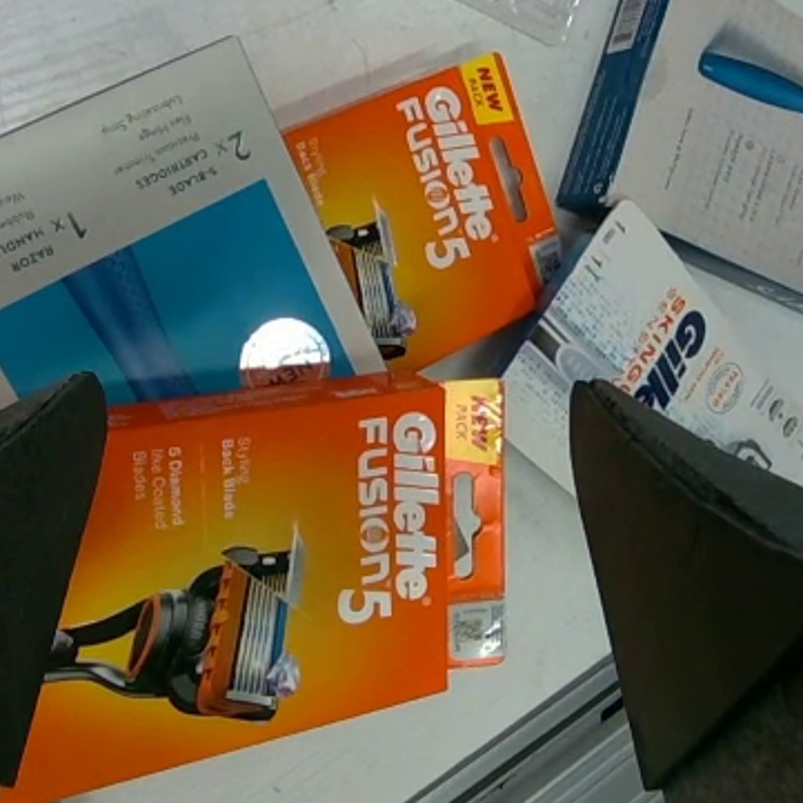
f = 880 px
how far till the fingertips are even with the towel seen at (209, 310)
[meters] I can't find the towel in this picture.
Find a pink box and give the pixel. There isn't a pink box in this view.
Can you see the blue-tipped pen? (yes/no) No.
